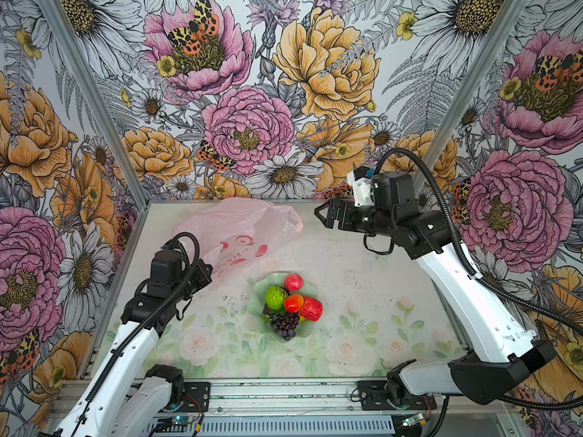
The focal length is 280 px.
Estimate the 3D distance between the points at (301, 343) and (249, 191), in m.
0.685
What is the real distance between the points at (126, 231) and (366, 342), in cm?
99.1
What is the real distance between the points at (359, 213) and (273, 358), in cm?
50.8
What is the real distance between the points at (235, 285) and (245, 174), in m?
0.479
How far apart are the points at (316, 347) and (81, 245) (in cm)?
79.2
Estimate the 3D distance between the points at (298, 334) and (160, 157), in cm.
84.9
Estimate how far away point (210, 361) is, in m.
0.814
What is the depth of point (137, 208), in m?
1.249
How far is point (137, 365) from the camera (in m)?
0.486
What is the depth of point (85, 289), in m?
0.879
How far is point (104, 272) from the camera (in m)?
0.989
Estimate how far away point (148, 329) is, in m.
0.503
